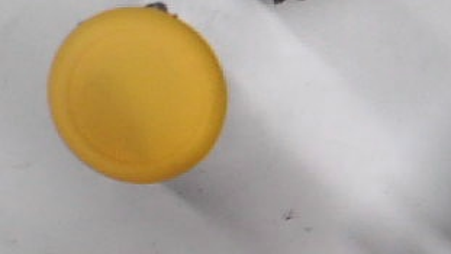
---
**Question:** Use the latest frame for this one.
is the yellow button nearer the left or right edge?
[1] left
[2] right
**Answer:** 1

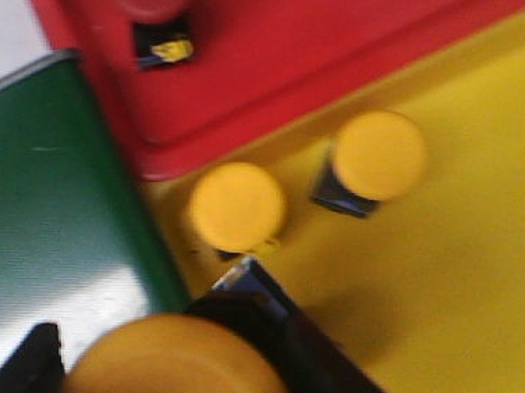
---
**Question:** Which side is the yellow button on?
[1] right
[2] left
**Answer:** 1

